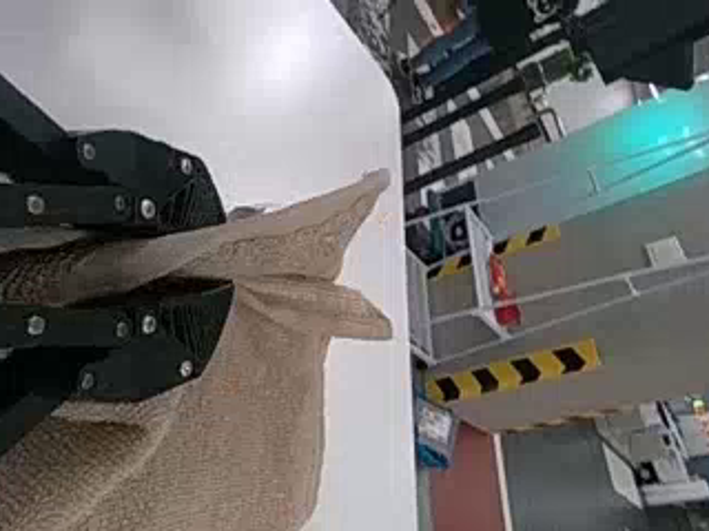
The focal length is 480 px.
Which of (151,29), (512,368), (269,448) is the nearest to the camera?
(269,448)

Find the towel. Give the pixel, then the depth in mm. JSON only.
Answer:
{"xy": [260, 388], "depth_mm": 288}

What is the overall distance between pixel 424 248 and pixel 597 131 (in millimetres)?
1093

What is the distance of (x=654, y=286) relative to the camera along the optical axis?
66.47 inches

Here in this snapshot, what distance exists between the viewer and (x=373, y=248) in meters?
0.520

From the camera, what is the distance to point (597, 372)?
77.20 inches

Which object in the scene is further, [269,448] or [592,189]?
[592,189]

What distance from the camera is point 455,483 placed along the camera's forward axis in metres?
2.369

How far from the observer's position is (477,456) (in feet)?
8.492

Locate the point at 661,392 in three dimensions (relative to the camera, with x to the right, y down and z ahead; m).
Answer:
(1.461, 0.608, 2.162)

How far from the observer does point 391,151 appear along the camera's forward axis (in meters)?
0.655

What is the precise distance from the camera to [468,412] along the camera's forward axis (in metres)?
2.378

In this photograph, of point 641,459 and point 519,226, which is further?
point 641,459

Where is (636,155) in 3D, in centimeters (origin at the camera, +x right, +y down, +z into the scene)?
(122.5, -47.6, 197.7)

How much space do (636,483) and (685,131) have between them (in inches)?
276.97

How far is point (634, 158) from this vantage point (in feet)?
6.514

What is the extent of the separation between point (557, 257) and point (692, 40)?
3.222ft

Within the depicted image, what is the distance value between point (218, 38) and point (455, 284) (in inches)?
82.89
